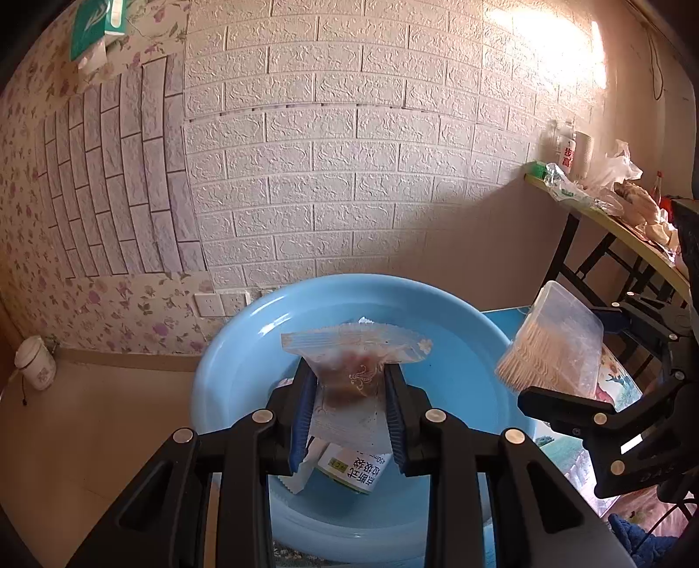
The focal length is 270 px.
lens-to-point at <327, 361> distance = 5 inches.
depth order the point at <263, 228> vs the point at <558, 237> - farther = The point at <558, 237>.
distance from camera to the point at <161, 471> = 2 inches.
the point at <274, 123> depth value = 19 inches.
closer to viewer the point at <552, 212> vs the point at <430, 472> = The point at <430, 472>.
